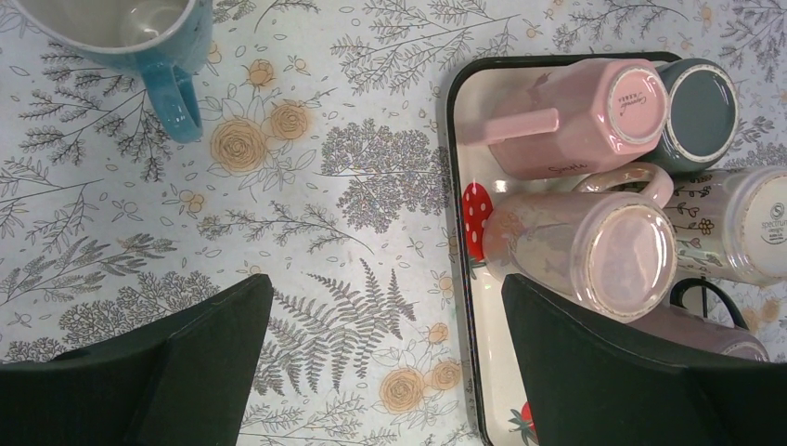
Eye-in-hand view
**If your gaze crosses the photo side to side and lands on the dark mug at (701, 127) earlier than the pink mug at (572, 125), which edge is it heading toward, left or right?**
Left.

**Should someone behind the camera, looking the same way, grab the flowery mug at (588, 242) with their right or left hand if they want to reach across their body?**
Left.

**After turning the image 90 degrees counterclockwise, is the pink mug at (572, 125) below or above the dark mug at (701, 127)?**
Below.

